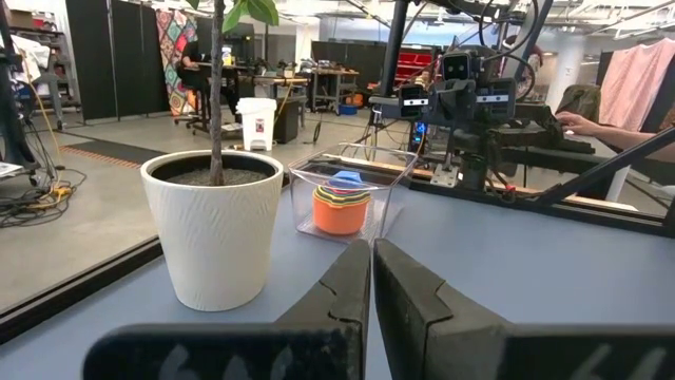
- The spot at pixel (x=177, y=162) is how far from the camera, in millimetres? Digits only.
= 362
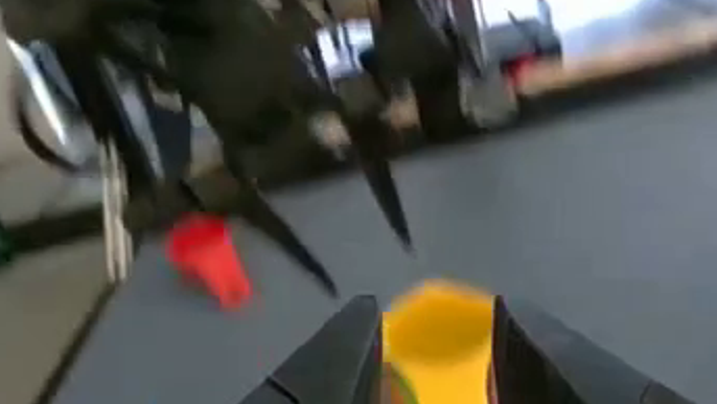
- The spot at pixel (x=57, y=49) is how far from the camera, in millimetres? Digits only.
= 272
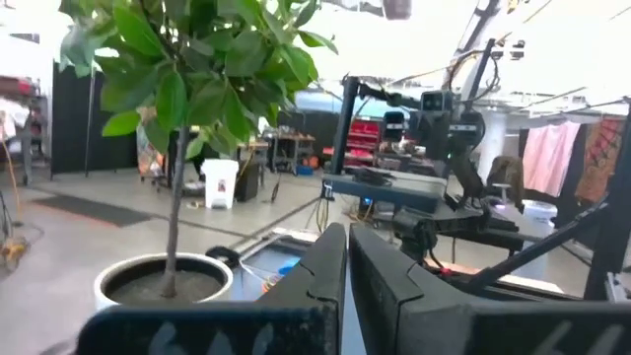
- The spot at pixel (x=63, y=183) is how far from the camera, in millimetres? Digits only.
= 4269
